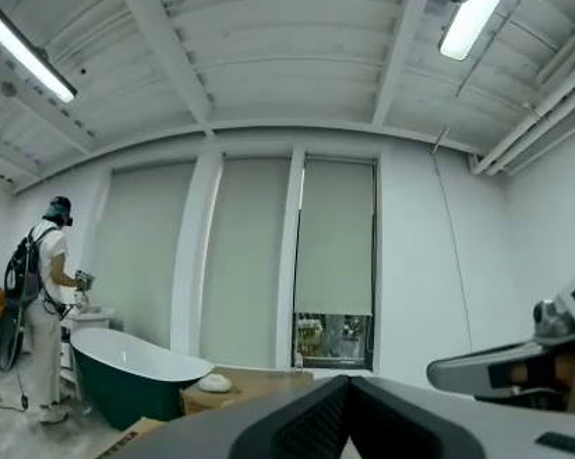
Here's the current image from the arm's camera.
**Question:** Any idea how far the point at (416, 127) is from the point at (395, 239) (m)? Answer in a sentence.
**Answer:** The estimated distance from the point at (395, 239) to the point at (416, 127) is 1.16m.

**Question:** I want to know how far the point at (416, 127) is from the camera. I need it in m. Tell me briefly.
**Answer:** The camera depth at the point at (416, 127) is 1.79m.

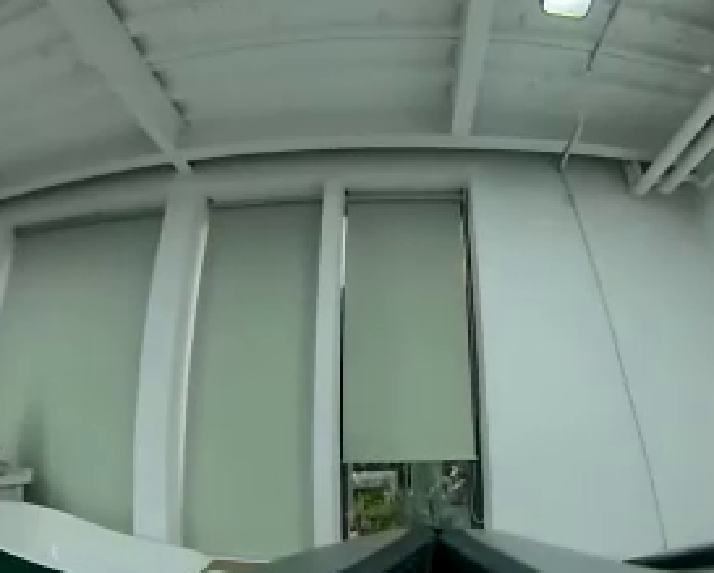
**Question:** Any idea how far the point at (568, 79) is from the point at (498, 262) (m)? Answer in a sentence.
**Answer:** The estimated distance from the point at (498, 262) to the point at (568, 79) is 1.10m.

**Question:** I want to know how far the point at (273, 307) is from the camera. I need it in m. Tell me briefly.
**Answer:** The camera depth at the point at (273, 307) is 2.28m.

